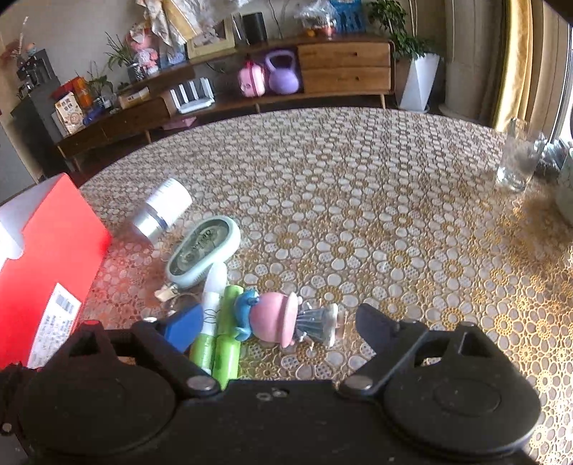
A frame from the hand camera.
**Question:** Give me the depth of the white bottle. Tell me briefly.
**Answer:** Close to 0.251 meters.

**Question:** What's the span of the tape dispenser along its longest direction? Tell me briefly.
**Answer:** close to 0.078 meters

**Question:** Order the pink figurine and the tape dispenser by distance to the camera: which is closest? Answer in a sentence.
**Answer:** The pink figurine is in front.

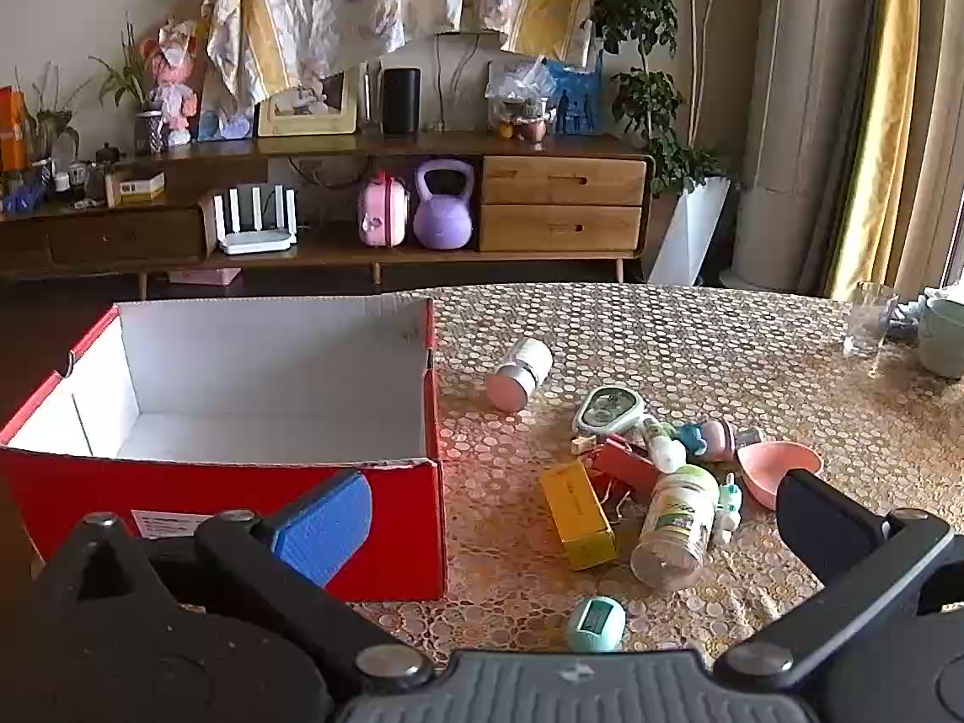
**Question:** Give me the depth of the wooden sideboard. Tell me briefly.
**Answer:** Close to 1.984 meters.

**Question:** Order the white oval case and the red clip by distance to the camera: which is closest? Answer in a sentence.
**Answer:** The red clip is in front.

